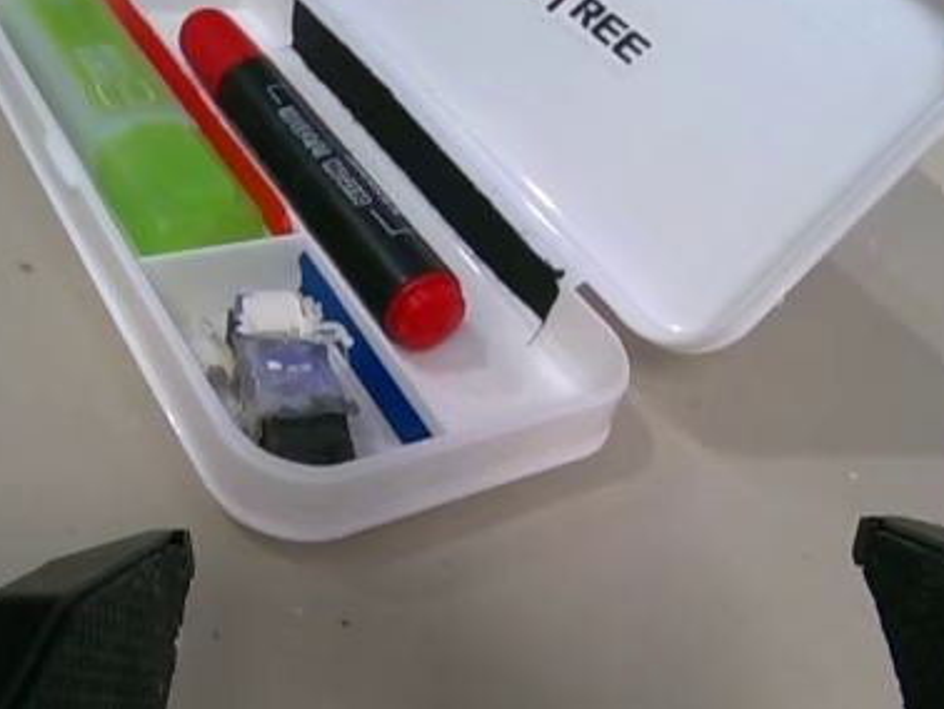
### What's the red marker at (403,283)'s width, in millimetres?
approximately 18 mm

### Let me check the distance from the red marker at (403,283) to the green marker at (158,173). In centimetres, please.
approximately 6.0 cm

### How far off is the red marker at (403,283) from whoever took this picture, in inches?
approximately 8.1 in

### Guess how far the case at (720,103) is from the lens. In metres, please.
approximately 0.227 m

